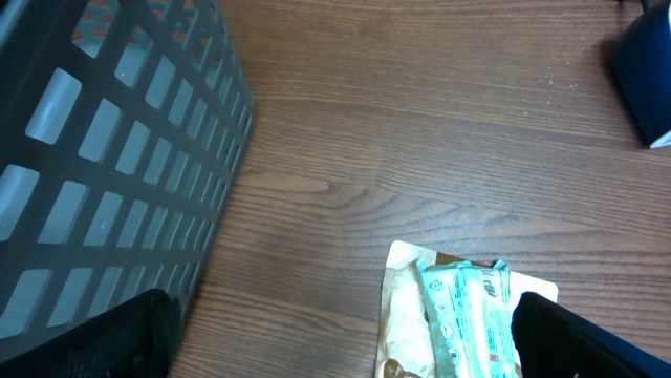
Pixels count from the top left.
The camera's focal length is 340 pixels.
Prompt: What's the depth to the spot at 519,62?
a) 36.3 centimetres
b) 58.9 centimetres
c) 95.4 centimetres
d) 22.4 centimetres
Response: a) 36.3 centimetres

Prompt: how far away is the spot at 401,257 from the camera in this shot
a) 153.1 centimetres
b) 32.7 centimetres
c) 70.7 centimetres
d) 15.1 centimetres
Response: b) 32.7 centimetres

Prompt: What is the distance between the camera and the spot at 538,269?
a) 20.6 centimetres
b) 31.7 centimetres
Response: b) 31.7 centimetres

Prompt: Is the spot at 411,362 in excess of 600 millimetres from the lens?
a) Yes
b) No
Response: b) No

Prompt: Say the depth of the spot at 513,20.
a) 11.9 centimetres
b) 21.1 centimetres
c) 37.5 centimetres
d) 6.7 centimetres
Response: c) 37.5 centimetres

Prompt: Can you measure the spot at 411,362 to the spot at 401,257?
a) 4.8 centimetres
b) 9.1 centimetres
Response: b) 9.1 centimetres

